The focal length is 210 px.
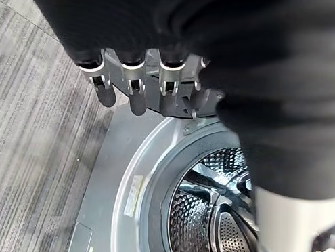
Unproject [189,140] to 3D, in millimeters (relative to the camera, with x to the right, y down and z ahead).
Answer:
(44, 31, 432)

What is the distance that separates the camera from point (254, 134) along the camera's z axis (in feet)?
0.210

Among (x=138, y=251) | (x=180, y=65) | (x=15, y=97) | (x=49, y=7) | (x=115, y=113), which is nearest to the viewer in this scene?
(x=49, y=7)

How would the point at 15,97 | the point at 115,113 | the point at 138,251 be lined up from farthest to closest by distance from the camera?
the point at 115,113 → the point at 15,97 → the point at 138,251

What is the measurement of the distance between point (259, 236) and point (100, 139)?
60.8 cm

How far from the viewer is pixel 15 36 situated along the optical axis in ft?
1.655

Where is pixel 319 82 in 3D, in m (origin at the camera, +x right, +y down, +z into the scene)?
(0.034, -0.010, 0.050)

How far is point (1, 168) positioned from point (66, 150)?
5.83 inches

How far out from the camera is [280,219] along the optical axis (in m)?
0.070

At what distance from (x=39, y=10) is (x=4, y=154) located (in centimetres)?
36.9

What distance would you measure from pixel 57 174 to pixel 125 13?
1.877ft

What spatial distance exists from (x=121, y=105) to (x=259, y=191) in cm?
59.9

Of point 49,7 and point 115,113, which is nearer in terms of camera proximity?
point 49,7

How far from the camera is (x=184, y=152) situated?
441mm

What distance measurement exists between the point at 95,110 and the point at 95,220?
320mm

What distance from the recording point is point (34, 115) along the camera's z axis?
1.688ft

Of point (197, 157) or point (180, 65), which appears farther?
point (197, 157)

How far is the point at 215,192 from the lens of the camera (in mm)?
747

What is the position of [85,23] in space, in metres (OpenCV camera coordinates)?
(-0.027, -0.033, 0.072)

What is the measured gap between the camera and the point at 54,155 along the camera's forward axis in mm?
538

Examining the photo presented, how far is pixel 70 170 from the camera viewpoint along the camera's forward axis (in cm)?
56.3

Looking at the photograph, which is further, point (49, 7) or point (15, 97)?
point (15, 97)

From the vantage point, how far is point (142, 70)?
14.3cm
